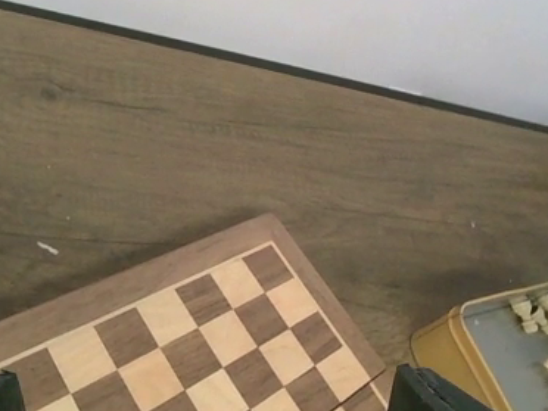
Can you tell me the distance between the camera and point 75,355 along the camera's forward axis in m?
0.323

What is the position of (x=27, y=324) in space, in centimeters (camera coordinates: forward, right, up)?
(31.9, -14.2, -6.9)

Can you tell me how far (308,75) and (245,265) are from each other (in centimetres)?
32.1

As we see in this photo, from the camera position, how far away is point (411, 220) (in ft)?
1.890

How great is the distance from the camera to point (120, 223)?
41.7 cm

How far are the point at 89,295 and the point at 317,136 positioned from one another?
12.18 inches

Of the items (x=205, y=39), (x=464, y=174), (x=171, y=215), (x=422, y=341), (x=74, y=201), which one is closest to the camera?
(x=74, y=201)

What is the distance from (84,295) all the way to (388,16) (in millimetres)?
455

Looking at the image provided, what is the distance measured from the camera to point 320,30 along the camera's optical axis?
0.630 meters

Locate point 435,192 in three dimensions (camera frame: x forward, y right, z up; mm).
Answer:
(619, 165, 14)

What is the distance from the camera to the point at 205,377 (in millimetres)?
354

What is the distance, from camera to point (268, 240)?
442mm

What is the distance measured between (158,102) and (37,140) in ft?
0.399

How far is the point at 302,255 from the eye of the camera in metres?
0.450

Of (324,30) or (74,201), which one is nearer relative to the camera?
(74,201)

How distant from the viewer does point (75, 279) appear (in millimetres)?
376

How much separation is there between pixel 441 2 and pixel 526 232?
0.862 ft

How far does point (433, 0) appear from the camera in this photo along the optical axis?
0.629 meters

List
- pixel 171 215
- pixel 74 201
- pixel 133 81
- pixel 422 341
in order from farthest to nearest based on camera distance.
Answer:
pixel 133 81
pixel 422 341
pixel 171 215
pixel 74 201

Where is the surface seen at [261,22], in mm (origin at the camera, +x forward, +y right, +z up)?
(604, -14, 192)

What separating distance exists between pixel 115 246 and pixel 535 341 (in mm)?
388

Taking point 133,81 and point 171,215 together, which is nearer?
point 171,215
